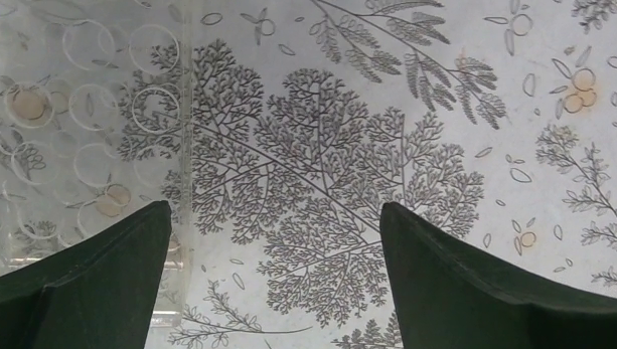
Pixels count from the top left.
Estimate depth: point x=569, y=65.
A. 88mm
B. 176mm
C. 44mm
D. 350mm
B.
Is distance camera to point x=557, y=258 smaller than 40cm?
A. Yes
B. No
A.
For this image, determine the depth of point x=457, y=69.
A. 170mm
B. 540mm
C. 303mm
A.
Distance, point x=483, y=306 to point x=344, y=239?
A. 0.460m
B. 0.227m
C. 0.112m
C.
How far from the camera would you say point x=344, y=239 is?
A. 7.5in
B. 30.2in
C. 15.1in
A.
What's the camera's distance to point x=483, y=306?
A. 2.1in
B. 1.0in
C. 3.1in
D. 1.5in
C.
